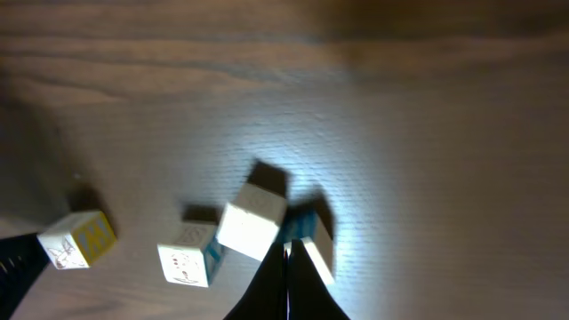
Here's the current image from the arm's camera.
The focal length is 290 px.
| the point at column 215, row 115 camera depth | 17.3 cm |
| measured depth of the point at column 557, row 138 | 14.6 cm |
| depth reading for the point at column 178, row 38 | 16.0 cm |
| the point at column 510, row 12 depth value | 13.0 cm |
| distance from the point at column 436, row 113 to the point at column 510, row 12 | 5.3 cm |
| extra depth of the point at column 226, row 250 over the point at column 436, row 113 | 6.0 cm |
